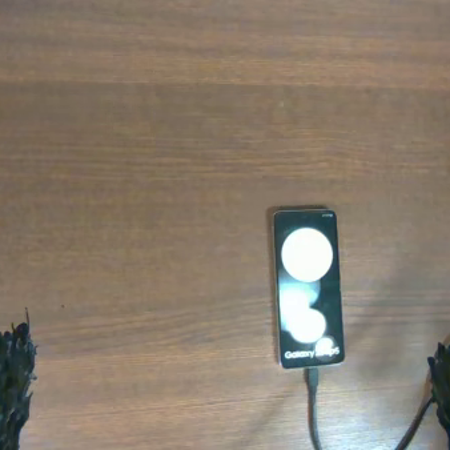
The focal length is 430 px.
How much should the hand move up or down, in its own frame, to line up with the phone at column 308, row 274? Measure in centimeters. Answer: 19.2 cm down.
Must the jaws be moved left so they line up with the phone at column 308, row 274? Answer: No.
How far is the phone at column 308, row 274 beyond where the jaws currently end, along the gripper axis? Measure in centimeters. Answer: Around 31.4 cm.
